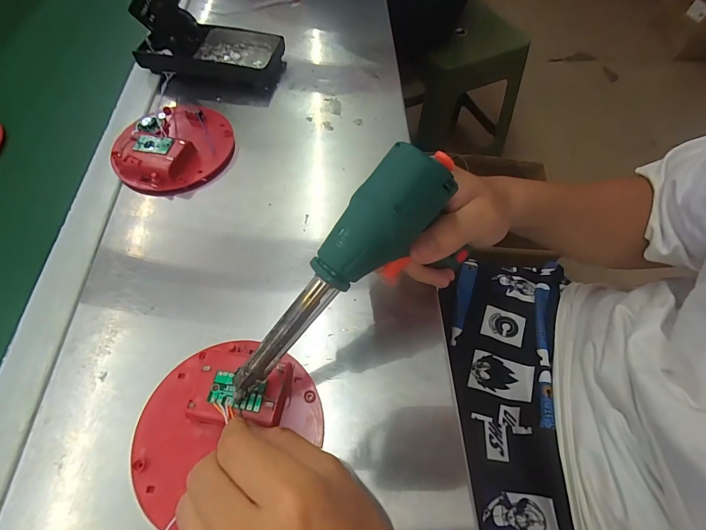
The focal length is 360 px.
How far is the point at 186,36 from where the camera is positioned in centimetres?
46.0

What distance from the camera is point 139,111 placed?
478 millimetres

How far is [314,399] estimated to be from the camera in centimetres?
25.7

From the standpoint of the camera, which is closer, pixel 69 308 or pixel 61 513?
pixel 61 513

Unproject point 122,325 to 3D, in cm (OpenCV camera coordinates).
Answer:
(-18.3, 4.8, 29.2)

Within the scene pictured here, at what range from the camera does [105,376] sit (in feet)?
0.896

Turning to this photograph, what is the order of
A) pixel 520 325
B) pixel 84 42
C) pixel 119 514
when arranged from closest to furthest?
pixel 119 514
pixel 520 325
pixel 84 42

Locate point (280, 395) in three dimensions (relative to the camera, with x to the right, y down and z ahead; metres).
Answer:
(-0.048, 0.087, 0.244)

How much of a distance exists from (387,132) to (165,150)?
0.234 metres

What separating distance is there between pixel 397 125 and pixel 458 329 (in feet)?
0.804

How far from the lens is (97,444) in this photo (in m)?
0.250

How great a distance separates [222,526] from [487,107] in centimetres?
157.1

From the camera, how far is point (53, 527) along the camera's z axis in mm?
229

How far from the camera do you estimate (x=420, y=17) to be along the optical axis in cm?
92.2

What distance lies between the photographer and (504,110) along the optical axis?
1.191 metres

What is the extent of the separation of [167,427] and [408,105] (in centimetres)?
140.8

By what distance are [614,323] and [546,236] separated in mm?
109

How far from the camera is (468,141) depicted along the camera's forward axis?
1609 mm

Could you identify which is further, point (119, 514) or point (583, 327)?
point (583, 327)

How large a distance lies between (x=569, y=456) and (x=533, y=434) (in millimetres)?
34

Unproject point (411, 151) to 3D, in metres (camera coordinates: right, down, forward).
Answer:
(0.030, -0.058, 0.183)

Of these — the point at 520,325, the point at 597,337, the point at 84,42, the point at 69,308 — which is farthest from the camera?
the point at 84,42

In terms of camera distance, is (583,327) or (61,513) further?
(583,327)
